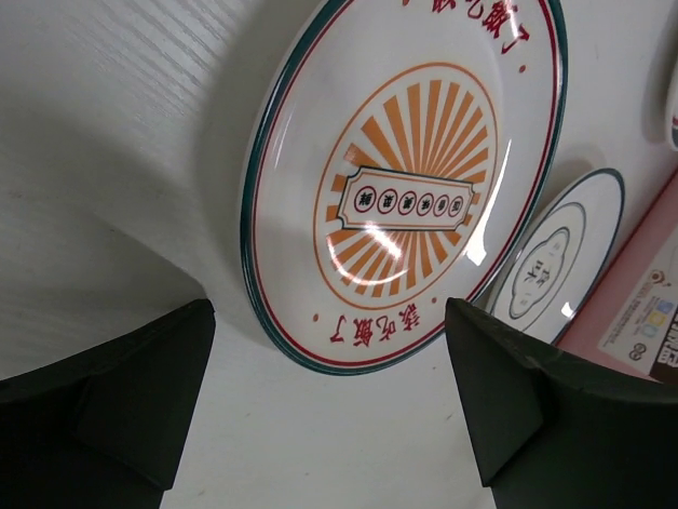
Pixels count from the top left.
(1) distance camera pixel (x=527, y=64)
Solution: 18.9 centimetres
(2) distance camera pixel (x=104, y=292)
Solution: 12.4 centimetres
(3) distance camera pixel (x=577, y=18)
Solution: 21.2 centimetres
